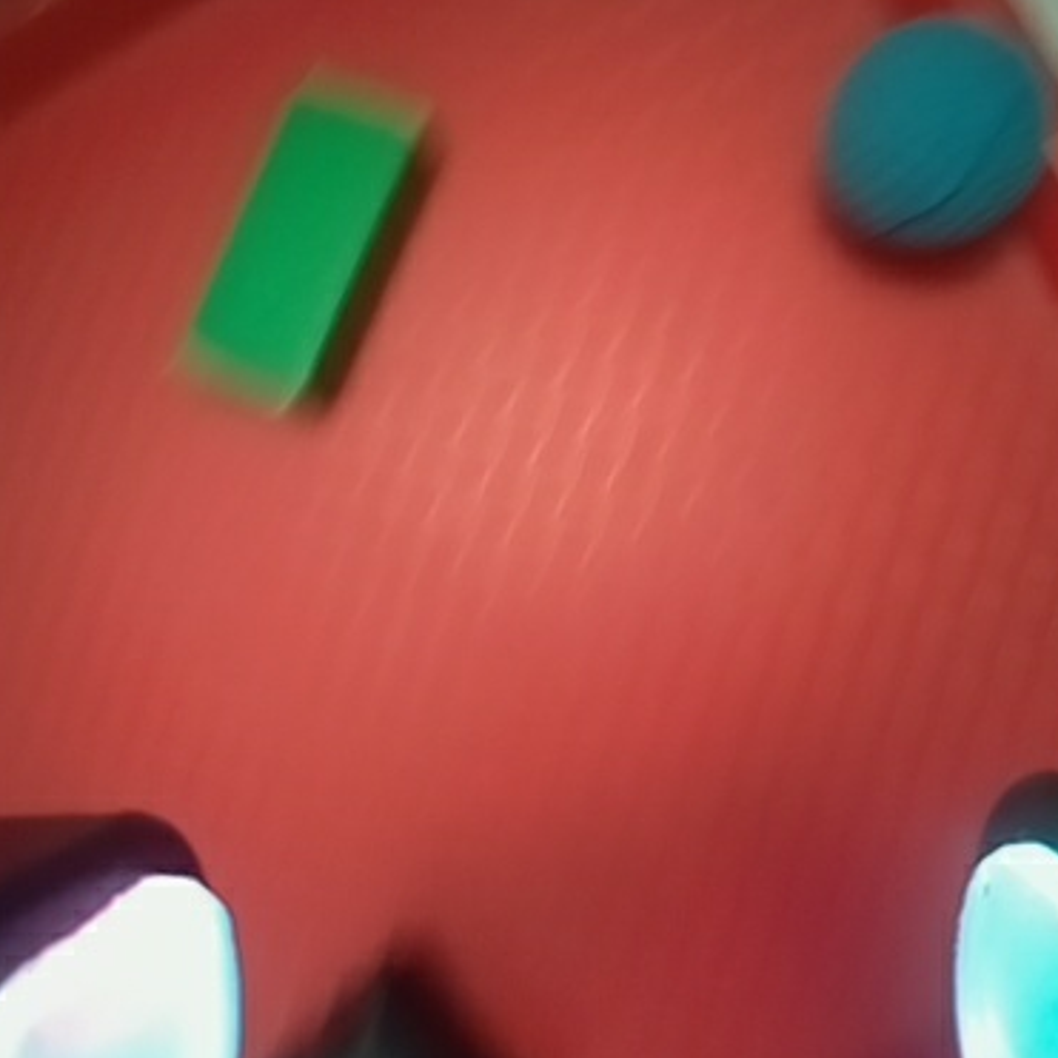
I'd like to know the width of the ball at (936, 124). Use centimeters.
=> Somewhere near 4.1 cm.
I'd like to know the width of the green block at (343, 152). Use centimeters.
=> Somewhere near 2.9 cm.
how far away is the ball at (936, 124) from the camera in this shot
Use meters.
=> 0.169 m or so.
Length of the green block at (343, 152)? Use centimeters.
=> Maybe 7.0 cm.
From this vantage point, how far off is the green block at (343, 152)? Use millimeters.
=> 197 mm.
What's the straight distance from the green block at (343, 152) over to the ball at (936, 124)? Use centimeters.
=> Approximately 11.8 cm.
